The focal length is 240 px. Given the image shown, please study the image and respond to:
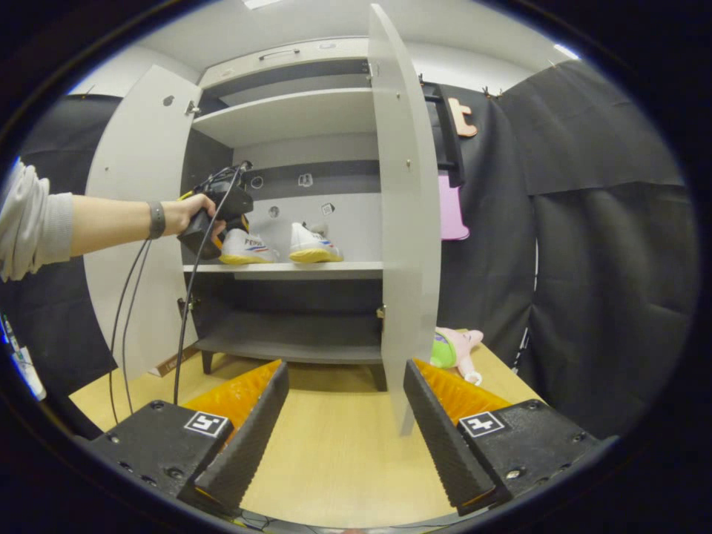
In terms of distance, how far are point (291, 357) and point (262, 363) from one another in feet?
0.69

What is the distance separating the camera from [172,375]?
429 mm

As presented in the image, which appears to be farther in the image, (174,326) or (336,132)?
(336,132)

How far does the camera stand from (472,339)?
26.84 inches

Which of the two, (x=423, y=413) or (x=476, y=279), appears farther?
(x=476, y=279)

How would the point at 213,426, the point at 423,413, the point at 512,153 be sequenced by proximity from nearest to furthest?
the point at 213,426, the point at 423,413, the point at 512,153

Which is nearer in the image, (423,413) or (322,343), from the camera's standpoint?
(423,413)

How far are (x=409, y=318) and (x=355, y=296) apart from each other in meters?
0.47

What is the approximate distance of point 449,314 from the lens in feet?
3.04

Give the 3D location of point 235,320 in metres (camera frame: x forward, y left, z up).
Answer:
(0.605, 0.344, -0.172)

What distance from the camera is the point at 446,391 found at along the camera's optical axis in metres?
0.10

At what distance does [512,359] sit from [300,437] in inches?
44.35

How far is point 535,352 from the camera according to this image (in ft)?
2.71

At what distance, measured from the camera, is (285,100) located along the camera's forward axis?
15.83 inches

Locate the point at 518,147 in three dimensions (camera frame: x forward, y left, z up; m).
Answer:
(0.779, -0.764, 0.636)

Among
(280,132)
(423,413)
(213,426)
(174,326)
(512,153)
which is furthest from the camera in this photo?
(512,153)

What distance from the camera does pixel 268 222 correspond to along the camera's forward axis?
70.6cm

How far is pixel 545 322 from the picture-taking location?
78.9 centimetres

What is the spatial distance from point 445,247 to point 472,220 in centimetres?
17.5

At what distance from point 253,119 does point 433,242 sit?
602 mm

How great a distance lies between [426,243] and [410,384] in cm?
11.6

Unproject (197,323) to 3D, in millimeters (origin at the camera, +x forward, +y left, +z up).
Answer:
(473, 385, -156)

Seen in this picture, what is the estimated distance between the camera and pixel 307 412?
393 millimetres
